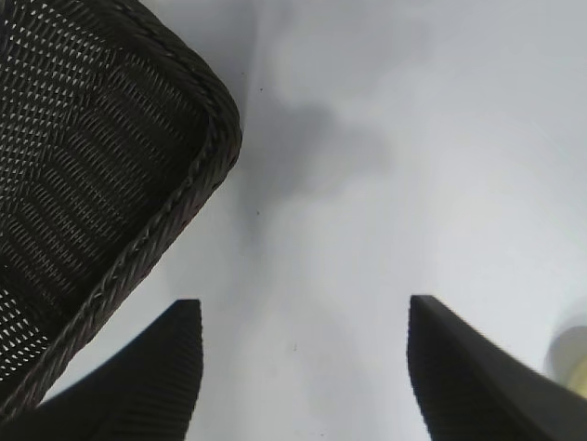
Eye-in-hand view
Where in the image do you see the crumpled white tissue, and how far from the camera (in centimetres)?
I can't tell, because I don't see any crumpled white tissue.

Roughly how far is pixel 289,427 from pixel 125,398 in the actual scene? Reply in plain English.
The 3D distance between pixel 289,427 and pixel 125,398 comes to 26.1 cm.

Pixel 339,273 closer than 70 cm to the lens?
Yes

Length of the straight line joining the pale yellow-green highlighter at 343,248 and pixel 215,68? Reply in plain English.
This photo doesn't show any pale yellow-green highlighter.

